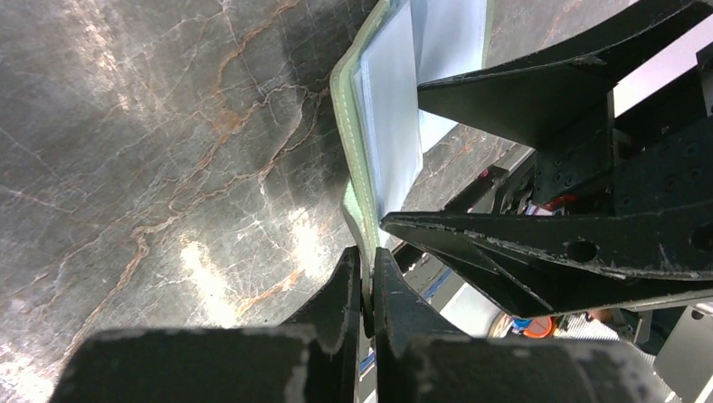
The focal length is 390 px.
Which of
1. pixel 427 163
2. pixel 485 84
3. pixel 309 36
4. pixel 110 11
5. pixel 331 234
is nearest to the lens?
pixel 110 11

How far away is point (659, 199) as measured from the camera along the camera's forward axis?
0.430 ft

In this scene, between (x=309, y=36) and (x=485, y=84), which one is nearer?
(x=309, y=36)

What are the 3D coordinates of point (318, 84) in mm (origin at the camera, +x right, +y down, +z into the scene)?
(-15, -47, 160)

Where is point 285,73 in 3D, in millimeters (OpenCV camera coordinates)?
(-26, -47, 146)

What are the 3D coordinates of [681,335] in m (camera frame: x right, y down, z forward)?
(0.813, 0.336, 0.930)

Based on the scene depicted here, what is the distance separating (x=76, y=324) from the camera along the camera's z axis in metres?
0.125

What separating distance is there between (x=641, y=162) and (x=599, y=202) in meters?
0.037

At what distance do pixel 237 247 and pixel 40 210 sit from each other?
0.225ft

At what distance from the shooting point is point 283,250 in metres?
0.185

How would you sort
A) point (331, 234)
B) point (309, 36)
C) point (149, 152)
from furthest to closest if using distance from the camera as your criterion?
1. point (331, 234)
2. point (309, 36)
3. point (149, 152)

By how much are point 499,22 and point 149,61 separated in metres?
0.225

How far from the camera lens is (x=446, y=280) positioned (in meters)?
0.383

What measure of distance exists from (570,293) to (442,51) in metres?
0.136

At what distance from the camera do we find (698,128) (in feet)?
0.414

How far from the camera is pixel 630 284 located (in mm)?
127

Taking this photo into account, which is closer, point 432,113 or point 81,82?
point 81,82

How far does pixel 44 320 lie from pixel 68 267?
0.017 meters

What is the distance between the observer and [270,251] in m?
0.179

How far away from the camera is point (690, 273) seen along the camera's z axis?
10.0 centimetres

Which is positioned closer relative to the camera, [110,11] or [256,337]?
[256,337]

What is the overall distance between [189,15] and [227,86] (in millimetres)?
24

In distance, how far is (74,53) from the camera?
0.098 metres
